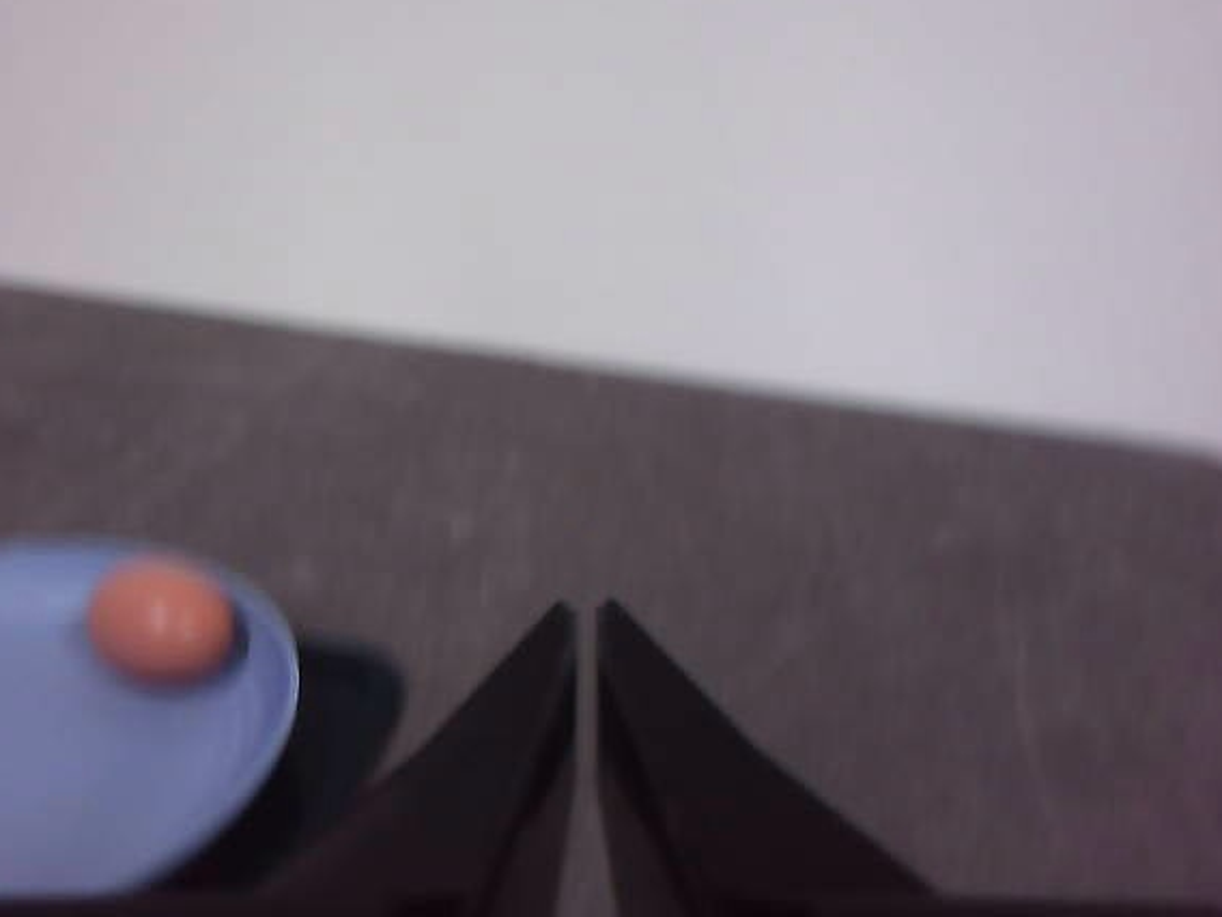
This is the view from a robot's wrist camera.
Planning a pinch grasp on the egg located at x=160, y=621: how wide is it? about 5.4 centimeters
